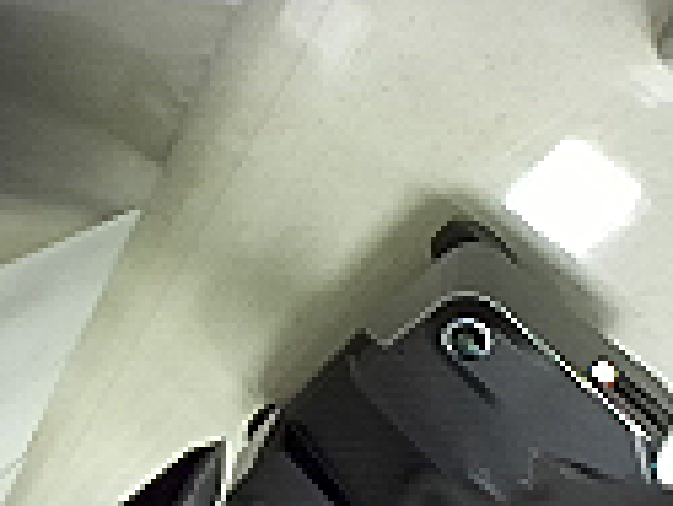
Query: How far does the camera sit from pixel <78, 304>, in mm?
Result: 1073
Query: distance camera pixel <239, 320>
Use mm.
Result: 1062
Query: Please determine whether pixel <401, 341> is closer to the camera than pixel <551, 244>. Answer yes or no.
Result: Yes.
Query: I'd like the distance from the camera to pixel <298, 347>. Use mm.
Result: 1038
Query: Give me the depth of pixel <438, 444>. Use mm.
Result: 665
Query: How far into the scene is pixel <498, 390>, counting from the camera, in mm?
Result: 612
